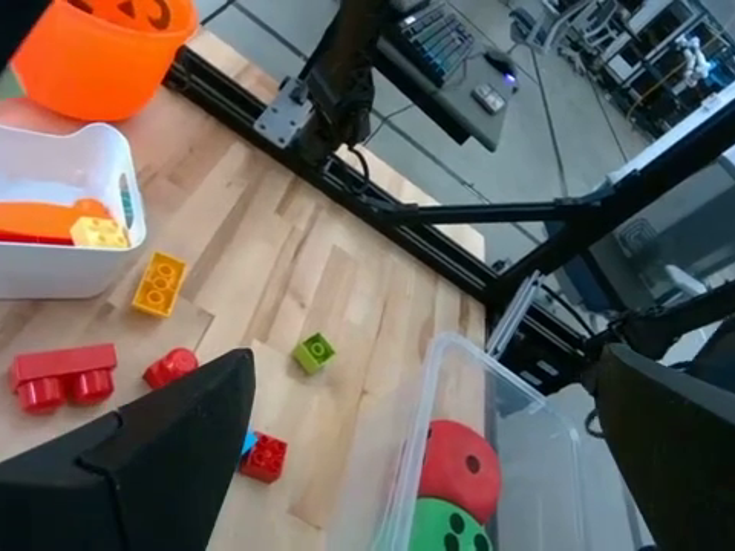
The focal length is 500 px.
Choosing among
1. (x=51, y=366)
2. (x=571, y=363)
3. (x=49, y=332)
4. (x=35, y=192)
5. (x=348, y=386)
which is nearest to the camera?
(x=51, y=366)

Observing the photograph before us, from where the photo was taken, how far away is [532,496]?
0.476m

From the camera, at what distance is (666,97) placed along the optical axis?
15.733 ft

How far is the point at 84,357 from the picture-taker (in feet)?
1.192

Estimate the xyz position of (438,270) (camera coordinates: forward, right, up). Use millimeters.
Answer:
(765, 110, 8)

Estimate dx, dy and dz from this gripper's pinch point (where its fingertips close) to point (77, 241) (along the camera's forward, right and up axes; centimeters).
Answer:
(28.3, -24.0, 4.7)

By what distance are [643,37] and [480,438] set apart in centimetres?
545.3

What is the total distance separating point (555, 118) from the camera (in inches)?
182.61

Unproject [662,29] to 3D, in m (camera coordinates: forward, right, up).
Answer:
(4.560, 2.758, 2.299)

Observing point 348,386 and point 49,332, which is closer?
point 49,332

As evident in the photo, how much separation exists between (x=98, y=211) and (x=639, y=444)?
0.454 meters

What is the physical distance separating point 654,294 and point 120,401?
2.214 metres

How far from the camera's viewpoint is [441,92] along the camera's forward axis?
1.041 metres

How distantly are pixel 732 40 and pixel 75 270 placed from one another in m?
5.666

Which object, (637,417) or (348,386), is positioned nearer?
(637,417)

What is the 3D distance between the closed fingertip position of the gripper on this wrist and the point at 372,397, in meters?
0.454

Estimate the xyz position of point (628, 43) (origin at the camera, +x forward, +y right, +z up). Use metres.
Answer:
(4.744, 2.535, 2.252)

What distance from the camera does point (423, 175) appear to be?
2776 millimetres

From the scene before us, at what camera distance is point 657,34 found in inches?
180.98

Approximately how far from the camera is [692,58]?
454.5 centimetres

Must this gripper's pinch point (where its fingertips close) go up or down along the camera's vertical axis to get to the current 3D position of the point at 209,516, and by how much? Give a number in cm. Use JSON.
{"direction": "down", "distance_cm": 2.2}

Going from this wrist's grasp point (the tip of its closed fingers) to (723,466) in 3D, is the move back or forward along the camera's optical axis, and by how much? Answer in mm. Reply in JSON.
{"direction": "back", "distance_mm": 41}

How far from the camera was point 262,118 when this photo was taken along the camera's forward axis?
67.9 centimetres

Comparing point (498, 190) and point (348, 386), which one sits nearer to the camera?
point (348, 386)

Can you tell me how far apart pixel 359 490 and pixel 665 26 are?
554.7 centimetres

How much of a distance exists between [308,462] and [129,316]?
0.207 meters

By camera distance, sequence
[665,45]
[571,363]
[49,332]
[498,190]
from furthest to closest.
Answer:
[665,45]
[498,190]
[571,363]
[49,332]
